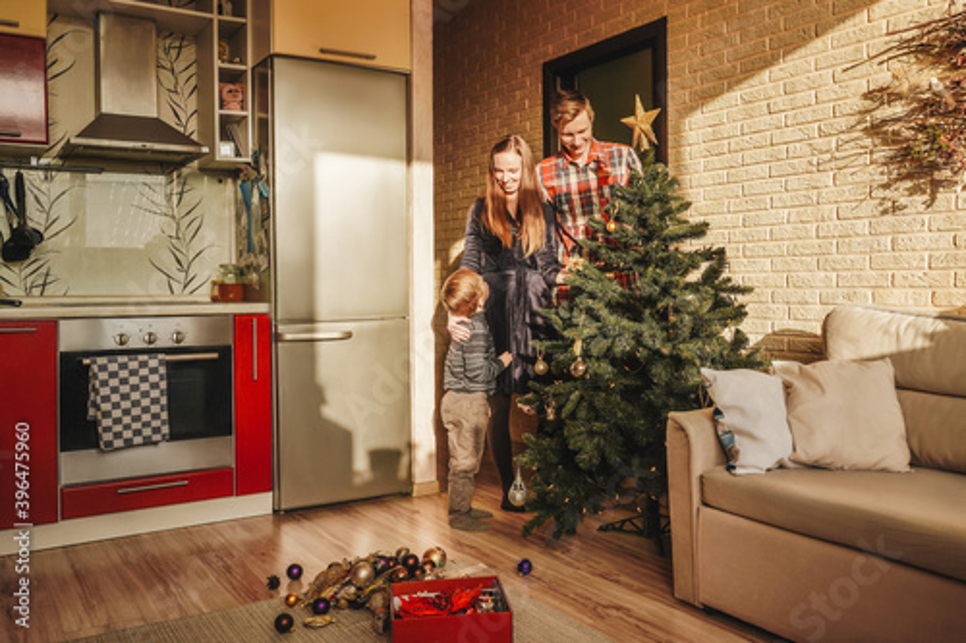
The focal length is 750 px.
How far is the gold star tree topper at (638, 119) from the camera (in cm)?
381.0
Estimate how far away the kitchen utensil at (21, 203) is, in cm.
348.2
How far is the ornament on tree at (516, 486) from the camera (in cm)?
308.8
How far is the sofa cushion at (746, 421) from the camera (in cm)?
234.0
